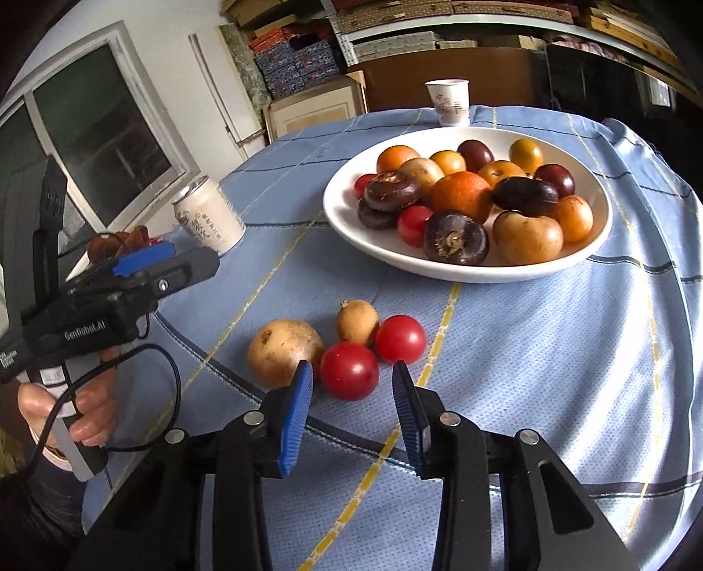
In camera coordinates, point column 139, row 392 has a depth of 19.5cm.
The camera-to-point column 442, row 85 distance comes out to 30.9cm.
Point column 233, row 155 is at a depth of 128.8cm.
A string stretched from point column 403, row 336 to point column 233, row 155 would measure 159.5cm.
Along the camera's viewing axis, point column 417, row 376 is 14.2cm out.
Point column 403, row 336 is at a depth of 13.7cm.
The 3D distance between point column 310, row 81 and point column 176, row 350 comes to 159.4cm.
